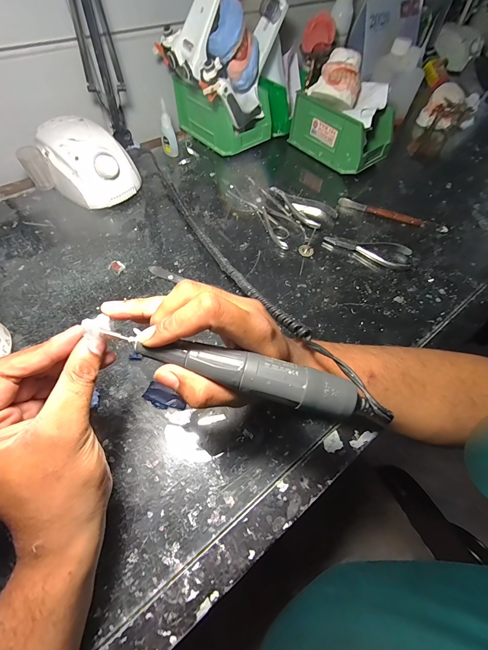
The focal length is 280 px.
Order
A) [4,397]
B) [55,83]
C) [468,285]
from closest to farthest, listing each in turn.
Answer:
[4,397]
[468,285]
[55,83]

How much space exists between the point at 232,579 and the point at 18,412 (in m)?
0.204

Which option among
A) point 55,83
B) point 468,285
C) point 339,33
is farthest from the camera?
point 339,33

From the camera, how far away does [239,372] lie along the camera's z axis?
17.5cm

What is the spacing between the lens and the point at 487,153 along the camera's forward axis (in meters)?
0.606

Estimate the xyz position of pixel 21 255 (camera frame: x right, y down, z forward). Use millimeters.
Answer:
(-305, -95, 390)

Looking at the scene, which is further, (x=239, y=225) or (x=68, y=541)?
(x=239, y=225)

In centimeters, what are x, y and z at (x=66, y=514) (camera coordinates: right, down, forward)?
(-10.1, 10.9, 16.3)

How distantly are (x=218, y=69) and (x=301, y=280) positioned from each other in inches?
13.04

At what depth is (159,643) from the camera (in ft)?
0.679

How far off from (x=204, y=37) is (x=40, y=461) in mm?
542

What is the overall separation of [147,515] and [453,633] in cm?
23.2

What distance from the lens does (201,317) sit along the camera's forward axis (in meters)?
0.159

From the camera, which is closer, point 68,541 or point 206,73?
point 68,541

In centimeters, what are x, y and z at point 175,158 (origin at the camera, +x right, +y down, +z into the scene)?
(-12.8, -31.2, 53.1)

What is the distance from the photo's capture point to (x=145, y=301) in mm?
203

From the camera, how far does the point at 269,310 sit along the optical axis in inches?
10.64

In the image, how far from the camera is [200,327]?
0.162m

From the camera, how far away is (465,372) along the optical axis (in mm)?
257

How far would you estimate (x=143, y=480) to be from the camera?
0.847ft

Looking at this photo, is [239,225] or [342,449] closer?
[342,449]

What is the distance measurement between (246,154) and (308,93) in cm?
14.2

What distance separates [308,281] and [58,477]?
335 mm
